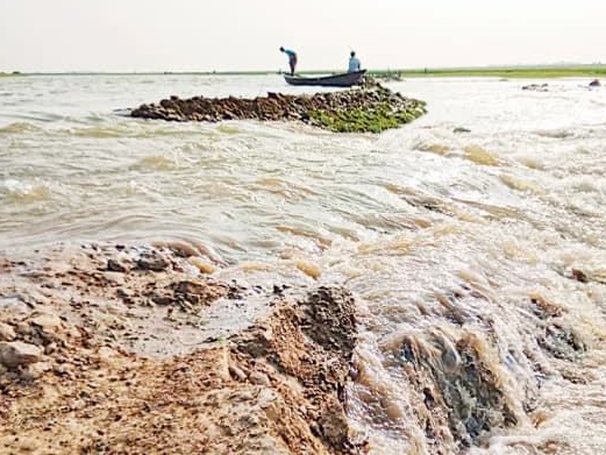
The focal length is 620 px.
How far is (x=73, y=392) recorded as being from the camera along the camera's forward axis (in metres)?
3.07

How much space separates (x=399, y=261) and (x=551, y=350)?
5.15 ft

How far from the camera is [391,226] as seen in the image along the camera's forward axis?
24.9 feet

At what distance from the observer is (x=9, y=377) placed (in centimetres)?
310

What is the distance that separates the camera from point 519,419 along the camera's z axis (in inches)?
167

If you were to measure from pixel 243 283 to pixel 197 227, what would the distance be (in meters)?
1.75

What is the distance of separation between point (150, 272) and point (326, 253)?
1959 millimetres

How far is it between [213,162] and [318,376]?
7910 millimetres

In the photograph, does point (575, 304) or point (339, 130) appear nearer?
point (575, 304)

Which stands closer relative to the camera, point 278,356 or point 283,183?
point 278,356

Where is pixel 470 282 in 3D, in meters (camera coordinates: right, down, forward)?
(1.55, 0.50, 5.68)

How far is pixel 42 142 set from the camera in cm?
1239

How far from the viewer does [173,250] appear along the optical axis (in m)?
5.71

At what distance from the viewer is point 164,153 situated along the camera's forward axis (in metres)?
11.6

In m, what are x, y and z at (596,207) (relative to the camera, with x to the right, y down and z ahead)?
(4.93, -0.33, 10.31)

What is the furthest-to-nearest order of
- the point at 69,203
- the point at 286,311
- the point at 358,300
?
the point at 69,203 → the point at 358,300 → the point at 286,311

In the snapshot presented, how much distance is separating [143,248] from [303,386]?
107 inches

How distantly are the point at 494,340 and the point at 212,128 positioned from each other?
1206 cm

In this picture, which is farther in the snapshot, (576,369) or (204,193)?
(204,193)

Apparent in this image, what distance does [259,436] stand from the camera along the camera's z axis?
2677 millimetres

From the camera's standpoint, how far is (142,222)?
6.61 metres

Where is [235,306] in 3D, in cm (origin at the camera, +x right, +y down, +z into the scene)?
(-48, 56, 439)

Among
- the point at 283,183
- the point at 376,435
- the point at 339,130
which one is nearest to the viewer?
the point at 376,435
